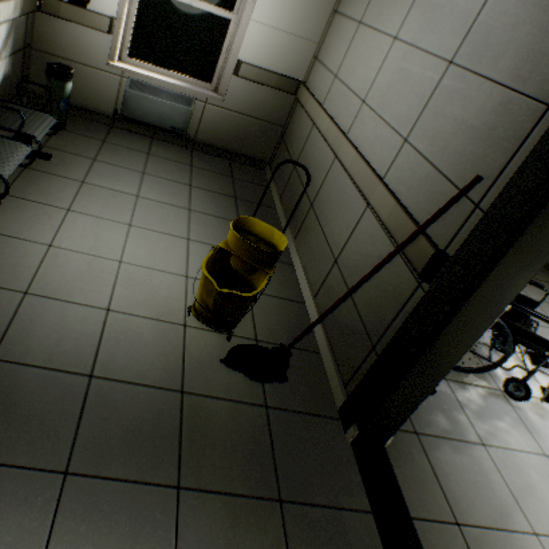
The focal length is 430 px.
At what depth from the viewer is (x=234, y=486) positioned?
2.17 metres

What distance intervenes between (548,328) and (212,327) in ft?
12.4

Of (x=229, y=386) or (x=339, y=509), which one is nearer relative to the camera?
(x=339, y=509)

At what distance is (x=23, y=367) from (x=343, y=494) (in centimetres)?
175

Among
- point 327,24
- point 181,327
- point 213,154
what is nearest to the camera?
point 181,327

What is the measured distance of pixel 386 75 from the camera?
3.08m

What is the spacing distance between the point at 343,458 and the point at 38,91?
15.3ft

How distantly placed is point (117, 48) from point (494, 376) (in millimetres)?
4713

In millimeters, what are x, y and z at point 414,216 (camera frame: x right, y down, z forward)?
(766, -344, 2503)

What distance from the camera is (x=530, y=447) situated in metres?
3.30

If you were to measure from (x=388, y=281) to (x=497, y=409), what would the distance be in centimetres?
156

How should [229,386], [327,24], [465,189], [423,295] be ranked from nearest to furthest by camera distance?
[465,189] → [423,295] → [229,386] → [327,24]

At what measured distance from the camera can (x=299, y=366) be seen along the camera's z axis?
2.96 metres

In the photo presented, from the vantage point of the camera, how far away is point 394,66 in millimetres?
3004

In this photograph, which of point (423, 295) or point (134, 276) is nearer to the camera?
point (423, 295)

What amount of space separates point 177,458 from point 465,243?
169cm

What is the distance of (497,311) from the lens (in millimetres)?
2129

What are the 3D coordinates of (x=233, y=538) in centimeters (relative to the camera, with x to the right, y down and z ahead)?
(-19, 112, 200)

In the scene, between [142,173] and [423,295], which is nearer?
[423,295]

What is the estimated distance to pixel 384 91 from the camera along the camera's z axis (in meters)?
3.06

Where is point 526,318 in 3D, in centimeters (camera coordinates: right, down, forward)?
(198, 31, 380)

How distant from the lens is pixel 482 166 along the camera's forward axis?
82.8 inches

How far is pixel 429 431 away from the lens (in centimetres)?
300
